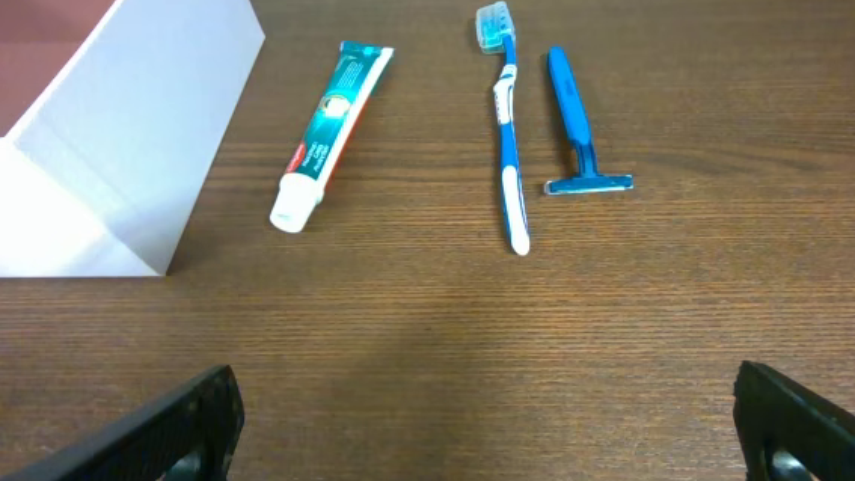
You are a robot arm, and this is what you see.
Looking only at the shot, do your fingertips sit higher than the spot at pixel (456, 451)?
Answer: yes
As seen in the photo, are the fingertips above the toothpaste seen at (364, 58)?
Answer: no
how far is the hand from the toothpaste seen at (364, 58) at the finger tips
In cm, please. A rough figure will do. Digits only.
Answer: 26
